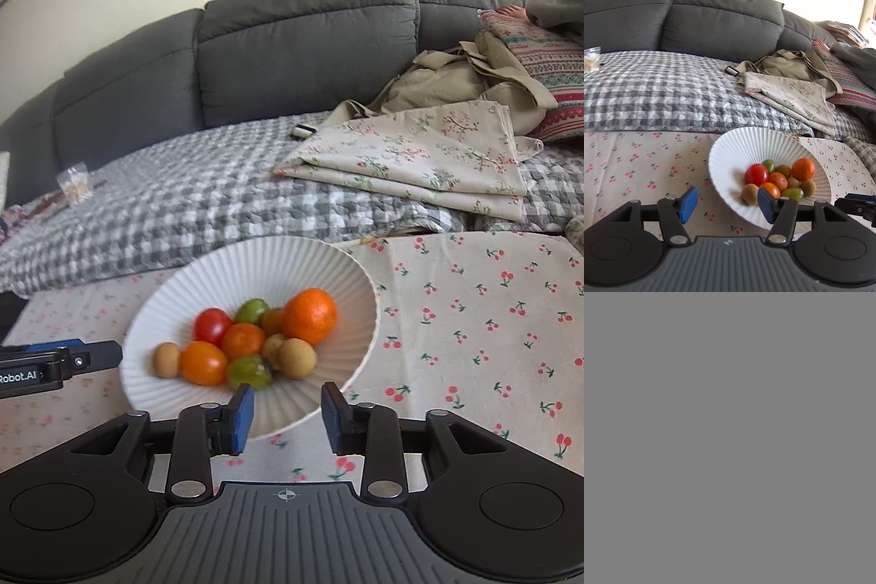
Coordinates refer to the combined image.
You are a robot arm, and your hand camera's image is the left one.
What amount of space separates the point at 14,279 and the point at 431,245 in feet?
2.325

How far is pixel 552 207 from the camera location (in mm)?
298

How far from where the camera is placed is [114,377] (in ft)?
0.974

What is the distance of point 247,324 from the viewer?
26.5cm

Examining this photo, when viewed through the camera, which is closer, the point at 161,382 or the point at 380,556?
the point at 380,556

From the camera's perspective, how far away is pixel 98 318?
379 mm

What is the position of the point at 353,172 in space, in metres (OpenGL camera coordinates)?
(0.072, 0.141, -0.373)

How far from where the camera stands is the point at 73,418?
0.268 metres

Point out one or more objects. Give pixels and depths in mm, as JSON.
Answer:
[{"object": "cherry-print cloth", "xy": [489, 315], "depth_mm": 248}, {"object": "green tomato", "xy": [252, 311], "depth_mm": 282}, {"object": "white ribbed plate", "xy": [269, 270], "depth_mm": 324}, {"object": "orange tomato", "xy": [203, 362], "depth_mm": 242}, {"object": "mandarin", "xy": [310, 316], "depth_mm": 233}, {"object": "red tomato", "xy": [212, 324], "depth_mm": 269}]

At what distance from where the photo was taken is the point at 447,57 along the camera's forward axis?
1.661 feet

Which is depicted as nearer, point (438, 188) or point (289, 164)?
point (438, 188)

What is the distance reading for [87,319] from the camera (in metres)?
0.384

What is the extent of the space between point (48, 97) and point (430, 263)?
4.605 ft

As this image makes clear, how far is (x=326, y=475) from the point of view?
0.191 m

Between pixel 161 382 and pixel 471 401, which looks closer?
pixel 471 401

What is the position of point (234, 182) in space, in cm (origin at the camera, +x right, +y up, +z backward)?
(-7.8, 15.0, -43.7)

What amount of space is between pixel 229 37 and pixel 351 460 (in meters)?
0.954

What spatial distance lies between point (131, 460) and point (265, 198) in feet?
1.199
